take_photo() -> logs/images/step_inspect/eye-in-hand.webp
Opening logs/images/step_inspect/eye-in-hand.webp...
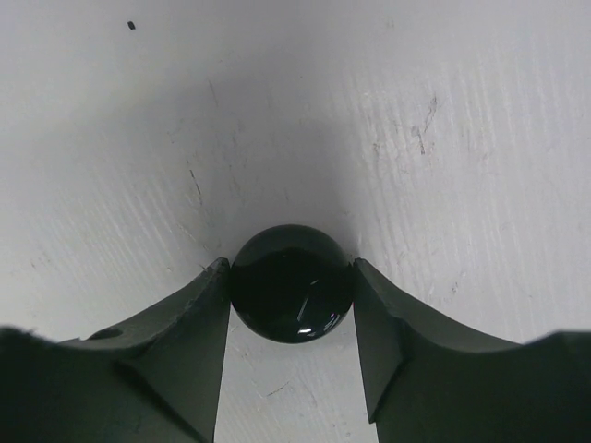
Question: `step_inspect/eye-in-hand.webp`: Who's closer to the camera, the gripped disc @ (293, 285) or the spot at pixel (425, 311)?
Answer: the spot at pixel (425, 311)

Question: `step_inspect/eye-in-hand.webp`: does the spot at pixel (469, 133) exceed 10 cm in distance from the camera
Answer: yes

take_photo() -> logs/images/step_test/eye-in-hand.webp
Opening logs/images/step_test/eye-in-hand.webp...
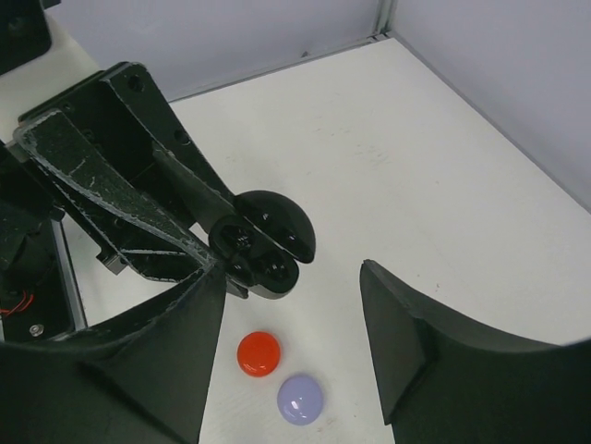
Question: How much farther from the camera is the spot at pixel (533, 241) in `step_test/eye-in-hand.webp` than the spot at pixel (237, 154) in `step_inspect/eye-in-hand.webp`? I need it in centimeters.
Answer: 37.6 cm

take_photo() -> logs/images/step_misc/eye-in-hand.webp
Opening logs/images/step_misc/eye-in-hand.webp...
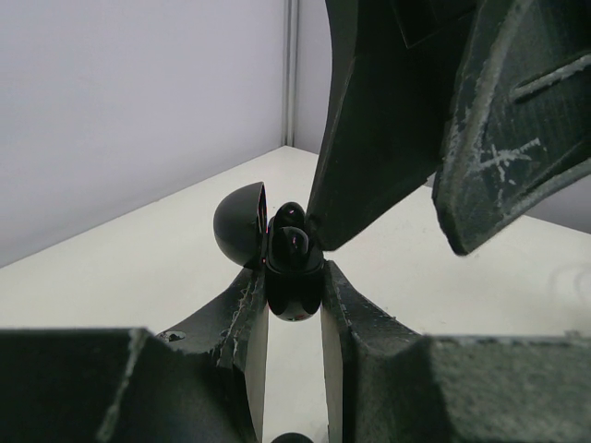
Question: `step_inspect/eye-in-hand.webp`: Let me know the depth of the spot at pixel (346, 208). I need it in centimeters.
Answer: 14.5 cm

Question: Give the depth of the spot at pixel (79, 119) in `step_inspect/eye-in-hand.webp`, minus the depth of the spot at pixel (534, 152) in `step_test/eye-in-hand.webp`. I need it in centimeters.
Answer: -48.8 cm

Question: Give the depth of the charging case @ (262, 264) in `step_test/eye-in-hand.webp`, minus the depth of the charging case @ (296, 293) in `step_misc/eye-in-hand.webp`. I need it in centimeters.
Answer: 4.8 cm

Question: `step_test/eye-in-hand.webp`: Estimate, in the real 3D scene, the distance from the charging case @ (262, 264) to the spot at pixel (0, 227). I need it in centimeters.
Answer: 23.5 cm

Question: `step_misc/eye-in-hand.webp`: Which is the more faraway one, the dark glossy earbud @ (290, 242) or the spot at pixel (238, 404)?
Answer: the dark glossy earbud @ (290, 242)

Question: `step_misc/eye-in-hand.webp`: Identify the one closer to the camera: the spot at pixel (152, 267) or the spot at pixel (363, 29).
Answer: the spot at pixel (363, 29)

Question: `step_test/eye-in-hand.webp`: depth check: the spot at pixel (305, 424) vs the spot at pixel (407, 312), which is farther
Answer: the spot at pixel (305, 424)

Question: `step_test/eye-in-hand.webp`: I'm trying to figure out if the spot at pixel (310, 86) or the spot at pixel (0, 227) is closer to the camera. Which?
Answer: the spot at pixel (0, 227)

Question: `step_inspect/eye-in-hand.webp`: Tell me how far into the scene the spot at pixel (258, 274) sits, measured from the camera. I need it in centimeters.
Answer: 13.4 cm

